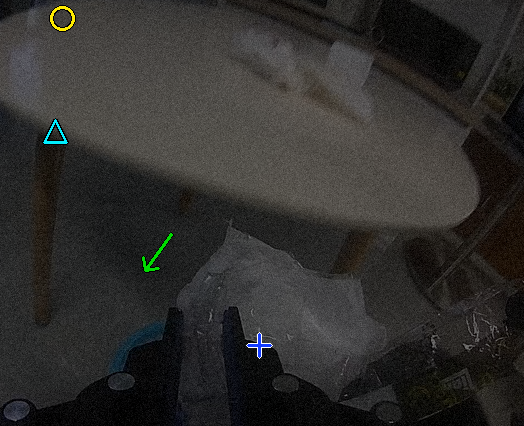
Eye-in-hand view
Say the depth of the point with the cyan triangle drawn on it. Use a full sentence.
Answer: The range from the camera to the point with the cyan triangle drawn on it is 17.5 centimetres.
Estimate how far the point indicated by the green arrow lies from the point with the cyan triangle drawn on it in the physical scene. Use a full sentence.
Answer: The estimated distance from the point indicated by the green arrow to the point with the cyan triangle drawn on it is 85.1 centimetres.
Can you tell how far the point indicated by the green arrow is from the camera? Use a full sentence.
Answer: The point indicated by the green arrow sits 96.4 centimetres from the camera.
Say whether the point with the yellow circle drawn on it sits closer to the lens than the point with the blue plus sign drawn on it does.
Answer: no
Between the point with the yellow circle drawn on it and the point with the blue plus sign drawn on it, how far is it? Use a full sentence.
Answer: A string stretched from the point with the blue plus sign drawn on it to the point with the yellow circle drawn on it would measure 51.8 centimetres.
